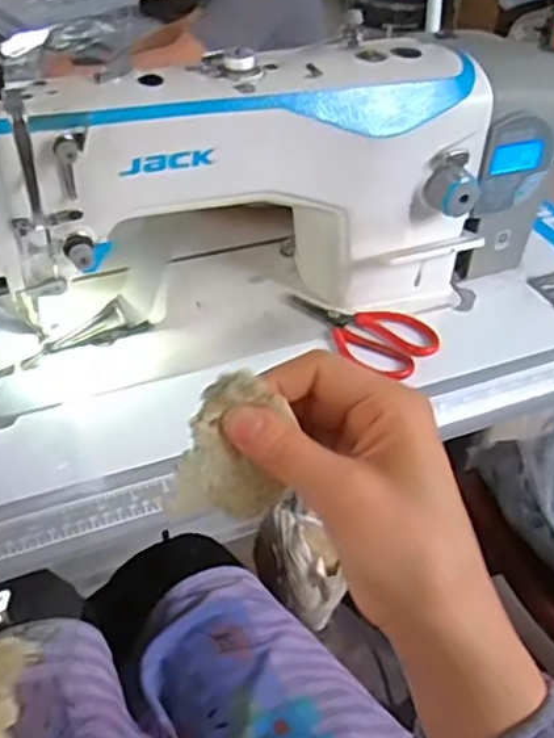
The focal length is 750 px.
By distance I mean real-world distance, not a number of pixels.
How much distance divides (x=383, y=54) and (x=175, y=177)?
0.215 m

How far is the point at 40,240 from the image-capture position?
592mm

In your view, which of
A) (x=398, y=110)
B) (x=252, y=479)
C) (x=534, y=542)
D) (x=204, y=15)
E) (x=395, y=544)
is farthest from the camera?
(x=204, y=15)

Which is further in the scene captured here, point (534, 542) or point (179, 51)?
point (179, 51)

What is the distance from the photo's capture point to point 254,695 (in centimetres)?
58.4

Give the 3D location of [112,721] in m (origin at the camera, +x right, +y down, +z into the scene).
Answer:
(-0.127, 0.271, 0.584)

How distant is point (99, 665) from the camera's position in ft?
2.022

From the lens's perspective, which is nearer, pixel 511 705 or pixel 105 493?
pixel 511 705

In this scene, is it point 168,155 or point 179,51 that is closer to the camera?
point 168,155

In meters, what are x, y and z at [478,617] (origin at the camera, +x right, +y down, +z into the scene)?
(0.080, 0.099, 0.300)

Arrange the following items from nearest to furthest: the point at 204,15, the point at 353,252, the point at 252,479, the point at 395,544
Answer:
the point at 395,544
the point at 252,479
the point at 353,252
the point at 204,15

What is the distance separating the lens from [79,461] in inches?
22.84

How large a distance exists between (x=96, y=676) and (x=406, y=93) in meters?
0.538

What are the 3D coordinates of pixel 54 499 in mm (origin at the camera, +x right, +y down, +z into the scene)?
(-162, 95, 554)

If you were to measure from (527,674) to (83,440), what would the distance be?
39.7cm

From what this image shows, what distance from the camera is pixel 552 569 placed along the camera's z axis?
89.8 cm

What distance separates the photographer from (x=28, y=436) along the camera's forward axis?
1.998ft

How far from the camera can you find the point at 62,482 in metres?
0.560

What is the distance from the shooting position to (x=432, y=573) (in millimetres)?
294

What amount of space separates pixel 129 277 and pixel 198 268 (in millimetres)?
94

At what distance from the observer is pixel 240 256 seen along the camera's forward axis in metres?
0.810

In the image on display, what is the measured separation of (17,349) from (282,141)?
0.963 ft

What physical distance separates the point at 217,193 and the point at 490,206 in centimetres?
27.7
